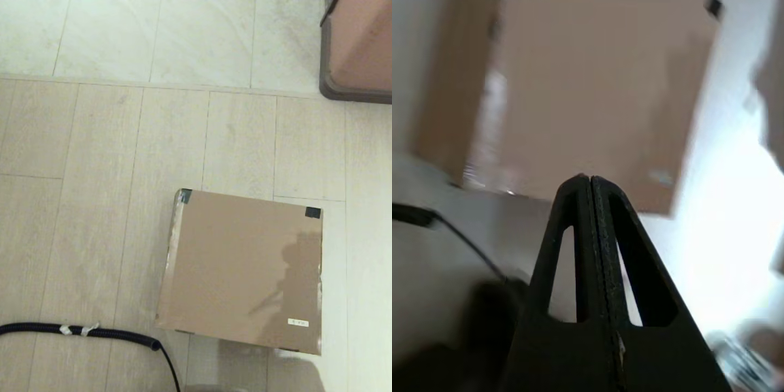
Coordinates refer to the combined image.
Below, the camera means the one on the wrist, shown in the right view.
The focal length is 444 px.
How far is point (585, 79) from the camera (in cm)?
51.2
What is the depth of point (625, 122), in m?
0.563
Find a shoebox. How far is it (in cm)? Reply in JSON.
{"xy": [584, 81], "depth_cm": 51.3}
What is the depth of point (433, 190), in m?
0.597
